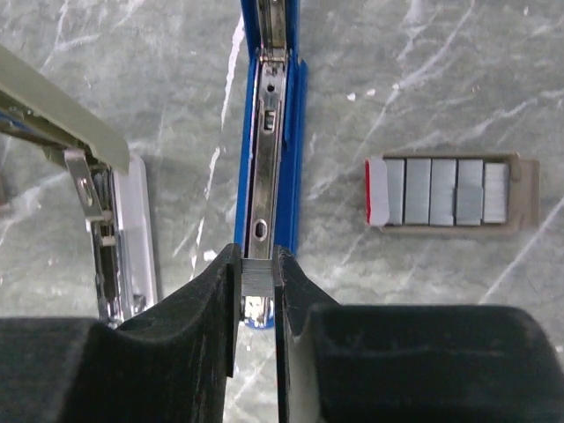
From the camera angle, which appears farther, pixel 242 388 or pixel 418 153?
pixel 242 388

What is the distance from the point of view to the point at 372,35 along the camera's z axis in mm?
208

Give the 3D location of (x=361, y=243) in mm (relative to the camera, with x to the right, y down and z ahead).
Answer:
(45, 18, 218)

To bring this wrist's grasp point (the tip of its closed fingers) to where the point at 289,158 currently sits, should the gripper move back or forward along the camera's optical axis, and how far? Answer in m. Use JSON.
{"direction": "forward", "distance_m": 0.054}

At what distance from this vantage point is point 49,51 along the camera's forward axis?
22.7 cm

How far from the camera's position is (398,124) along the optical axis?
21.1 cm

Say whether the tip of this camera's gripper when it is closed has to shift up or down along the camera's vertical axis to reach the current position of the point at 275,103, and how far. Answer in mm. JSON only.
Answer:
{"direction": "up", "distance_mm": 71}

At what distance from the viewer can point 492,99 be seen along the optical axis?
0.20 m

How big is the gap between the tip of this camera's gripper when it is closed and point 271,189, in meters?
0.05

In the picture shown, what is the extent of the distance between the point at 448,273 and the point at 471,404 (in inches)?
7.95

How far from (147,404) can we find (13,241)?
249 millimetres

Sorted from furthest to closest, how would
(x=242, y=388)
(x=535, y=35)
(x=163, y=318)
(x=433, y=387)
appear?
(x=242, y=388) → (x=535, y=35) → (x=163, y=318) → (x=433, y=387)

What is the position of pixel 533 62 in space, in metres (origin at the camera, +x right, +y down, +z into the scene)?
(0.132, -0.078, 0.201)

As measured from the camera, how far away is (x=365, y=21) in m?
0.21

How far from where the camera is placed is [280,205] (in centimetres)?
20.0

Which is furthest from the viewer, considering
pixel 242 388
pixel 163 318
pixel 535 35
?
pixel 242 388

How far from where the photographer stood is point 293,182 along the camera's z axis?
20.8 cm

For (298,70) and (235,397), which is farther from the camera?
(235,397)

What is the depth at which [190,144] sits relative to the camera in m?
0.22

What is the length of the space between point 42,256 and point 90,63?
12.5 centimetres

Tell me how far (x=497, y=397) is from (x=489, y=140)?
0.21 meters

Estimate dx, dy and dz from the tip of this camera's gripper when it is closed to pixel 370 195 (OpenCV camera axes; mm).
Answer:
(56, -27, 53)

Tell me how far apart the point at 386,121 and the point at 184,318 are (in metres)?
0.17

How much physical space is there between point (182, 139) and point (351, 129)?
9.7 cm

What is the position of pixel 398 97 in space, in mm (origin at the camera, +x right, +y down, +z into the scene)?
(64, -62, 210)

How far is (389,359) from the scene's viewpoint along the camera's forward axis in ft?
0.11
